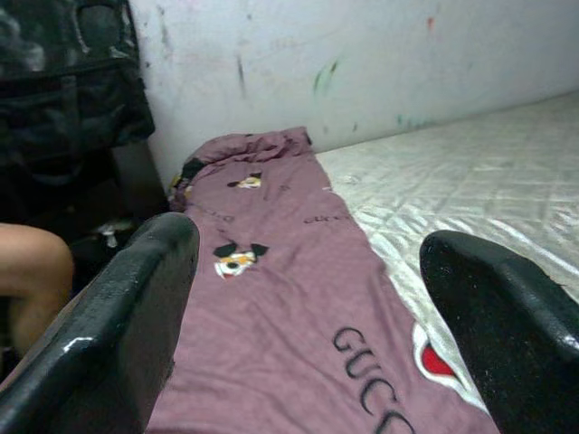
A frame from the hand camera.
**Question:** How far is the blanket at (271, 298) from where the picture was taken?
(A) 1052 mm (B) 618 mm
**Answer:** B

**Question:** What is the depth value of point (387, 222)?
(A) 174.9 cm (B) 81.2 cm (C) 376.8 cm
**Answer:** B

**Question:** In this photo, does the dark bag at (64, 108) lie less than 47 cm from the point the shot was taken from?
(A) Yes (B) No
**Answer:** B

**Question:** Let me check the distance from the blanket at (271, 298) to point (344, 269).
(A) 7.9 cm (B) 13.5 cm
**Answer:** B

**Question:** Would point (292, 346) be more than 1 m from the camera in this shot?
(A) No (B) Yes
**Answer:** A

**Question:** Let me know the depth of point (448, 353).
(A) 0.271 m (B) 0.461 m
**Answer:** B

